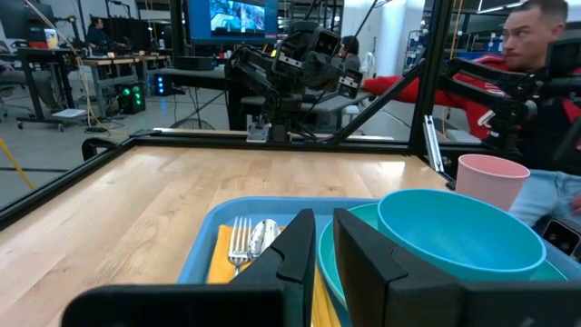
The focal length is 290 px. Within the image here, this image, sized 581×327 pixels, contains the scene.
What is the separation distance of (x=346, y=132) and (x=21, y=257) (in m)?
0.665

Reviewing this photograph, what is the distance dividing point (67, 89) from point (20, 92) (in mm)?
1095

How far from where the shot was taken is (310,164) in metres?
0.686

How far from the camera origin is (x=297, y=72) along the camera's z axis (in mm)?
570

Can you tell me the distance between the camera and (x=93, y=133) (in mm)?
3761

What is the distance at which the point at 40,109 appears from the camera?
3.910m

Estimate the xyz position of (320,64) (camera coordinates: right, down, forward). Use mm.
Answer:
(53, -193, 551)

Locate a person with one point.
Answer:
(536, 54)

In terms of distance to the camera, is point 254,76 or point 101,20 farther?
point 101,20

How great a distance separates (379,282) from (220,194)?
1.611ft

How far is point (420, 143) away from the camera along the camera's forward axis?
77.2cm

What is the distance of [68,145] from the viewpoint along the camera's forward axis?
10.885 ft

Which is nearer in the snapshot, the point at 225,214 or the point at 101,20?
the point at 225,214

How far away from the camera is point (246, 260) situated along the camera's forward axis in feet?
1.142

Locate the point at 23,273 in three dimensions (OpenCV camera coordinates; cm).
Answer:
(-30.3, 12.0, 32.7)

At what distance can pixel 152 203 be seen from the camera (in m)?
0.487

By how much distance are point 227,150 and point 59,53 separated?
14.444 feet

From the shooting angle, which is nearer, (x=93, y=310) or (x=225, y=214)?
(x=93, y=310)
